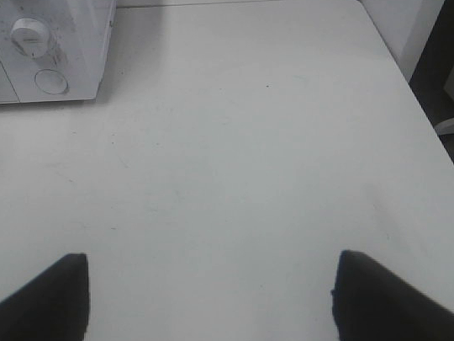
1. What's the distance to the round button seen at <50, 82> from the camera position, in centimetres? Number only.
49.1
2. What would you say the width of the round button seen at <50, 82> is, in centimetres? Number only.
3.5
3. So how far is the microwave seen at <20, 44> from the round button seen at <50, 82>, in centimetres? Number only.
6.4
